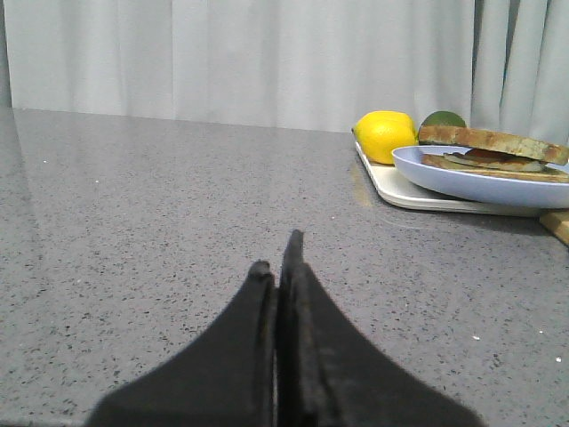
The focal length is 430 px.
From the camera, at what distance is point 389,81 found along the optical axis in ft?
2.475

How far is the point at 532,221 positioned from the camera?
0.440 metres

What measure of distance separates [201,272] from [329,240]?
11.4cm

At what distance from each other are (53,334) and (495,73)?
744mm

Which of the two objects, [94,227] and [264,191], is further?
[264,191]

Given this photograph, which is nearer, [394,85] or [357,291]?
[357,291]

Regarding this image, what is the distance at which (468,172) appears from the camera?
453mm

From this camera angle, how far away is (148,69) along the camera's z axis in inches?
29.53

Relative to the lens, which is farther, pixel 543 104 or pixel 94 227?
pixel 543 104

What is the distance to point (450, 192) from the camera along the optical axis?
42.1 centimetres

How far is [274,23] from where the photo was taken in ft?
2.368

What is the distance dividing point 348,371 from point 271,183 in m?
0.433

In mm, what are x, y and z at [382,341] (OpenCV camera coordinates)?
(56, 84, 251)

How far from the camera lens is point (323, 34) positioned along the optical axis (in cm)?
72.7

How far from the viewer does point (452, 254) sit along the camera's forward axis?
35.7 centimetres

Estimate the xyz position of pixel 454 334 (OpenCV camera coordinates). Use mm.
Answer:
(101, 84, 261)

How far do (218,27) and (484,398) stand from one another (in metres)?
0.661
